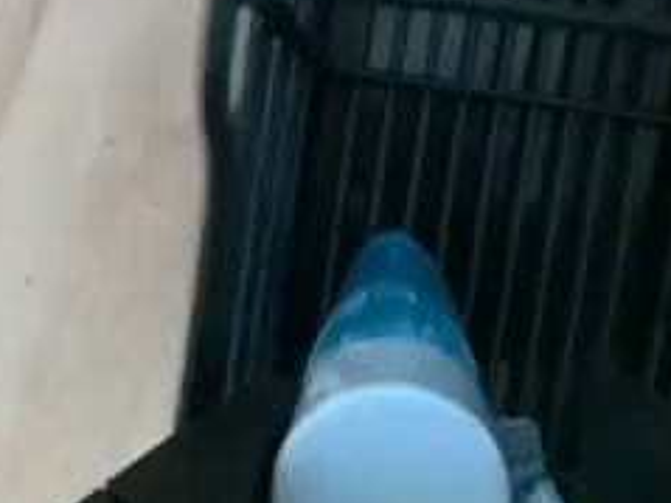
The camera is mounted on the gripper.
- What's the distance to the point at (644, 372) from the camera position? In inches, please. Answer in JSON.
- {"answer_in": 6.8}
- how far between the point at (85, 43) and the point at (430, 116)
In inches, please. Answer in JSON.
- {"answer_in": 2.7}
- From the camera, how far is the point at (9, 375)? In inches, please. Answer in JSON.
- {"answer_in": 7.3}
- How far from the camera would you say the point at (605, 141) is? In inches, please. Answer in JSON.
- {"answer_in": 6.7}
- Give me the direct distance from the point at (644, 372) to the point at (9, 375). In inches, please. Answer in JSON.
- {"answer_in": 5.0}
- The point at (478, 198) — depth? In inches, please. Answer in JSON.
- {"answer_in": 6.8}
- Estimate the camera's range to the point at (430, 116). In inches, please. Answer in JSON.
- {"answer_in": 6.7}
